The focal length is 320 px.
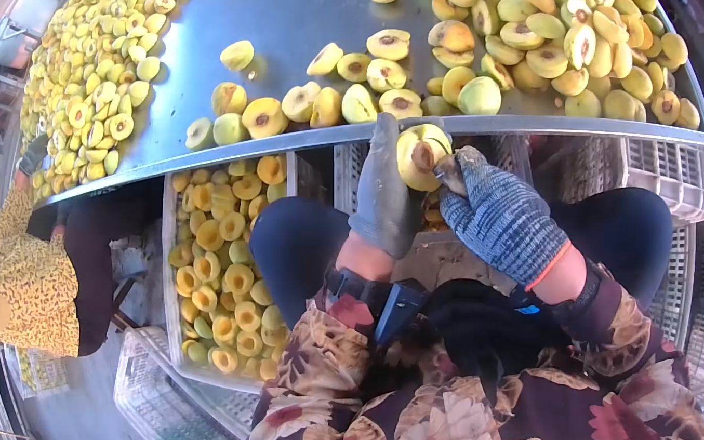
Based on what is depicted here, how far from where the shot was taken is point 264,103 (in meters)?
0.447

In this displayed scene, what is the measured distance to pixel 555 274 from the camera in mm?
224

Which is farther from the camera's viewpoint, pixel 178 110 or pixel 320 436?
pixel 178 110

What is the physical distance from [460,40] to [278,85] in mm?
302

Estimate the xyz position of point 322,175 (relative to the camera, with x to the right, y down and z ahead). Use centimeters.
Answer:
(-7.3, -10.9, 77.4)

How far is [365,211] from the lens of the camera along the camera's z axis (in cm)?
29.3

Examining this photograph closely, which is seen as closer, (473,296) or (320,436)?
(320,436)

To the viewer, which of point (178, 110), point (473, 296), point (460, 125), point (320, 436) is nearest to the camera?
point (320, 436)

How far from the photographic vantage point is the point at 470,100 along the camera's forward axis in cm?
37.1

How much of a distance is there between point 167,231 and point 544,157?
91.4 cm

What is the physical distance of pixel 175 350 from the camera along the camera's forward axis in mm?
638

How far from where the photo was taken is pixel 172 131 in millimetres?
548

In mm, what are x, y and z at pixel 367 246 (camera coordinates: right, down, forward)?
(15, 26, 303)

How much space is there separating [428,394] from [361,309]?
0.104m

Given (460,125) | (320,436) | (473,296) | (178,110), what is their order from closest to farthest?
(320,436) → (460,125) → (473,296) → (178,110)

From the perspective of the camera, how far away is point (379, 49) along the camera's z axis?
426 mm

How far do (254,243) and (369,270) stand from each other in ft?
0.611

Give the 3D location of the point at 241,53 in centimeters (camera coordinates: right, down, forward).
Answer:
(-19.1, -29.0, 47.7)

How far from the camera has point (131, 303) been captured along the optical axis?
101.5 cm

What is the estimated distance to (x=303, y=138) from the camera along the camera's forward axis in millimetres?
420

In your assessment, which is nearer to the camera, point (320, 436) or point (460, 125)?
point (320, 436)

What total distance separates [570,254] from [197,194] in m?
0.682

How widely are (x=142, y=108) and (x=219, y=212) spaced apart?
317 millimetres
